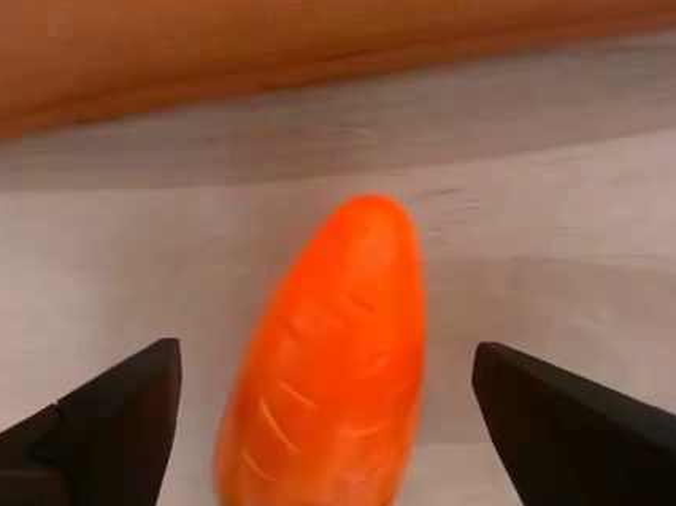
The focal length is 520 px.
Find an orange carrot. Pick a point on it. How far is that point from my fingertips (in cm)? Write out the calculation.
Where the fingertips would meet: pixel (325, 364), depth ≈ 10.9 cm
Orange carrot: pixel (322, 375), depth ≈ 9.8 cm
Ahead = object depth - fingertip depth = 9.8 - 10.9 = -1.1 cm
Right of the fingertips ≈ -0.1 cm
Down from the fingertips ≈ 0.0 cm
Total distance = sqrt(ahead^2 + right^2 + down^2) = sqrt((-1.1)^2 + (-0.1)^2 + 0.0^2) = 1.1 cm
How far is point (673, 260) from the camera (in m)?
0.126
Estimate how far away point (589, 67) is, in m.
0.118
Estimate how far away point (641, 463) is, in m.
0.066
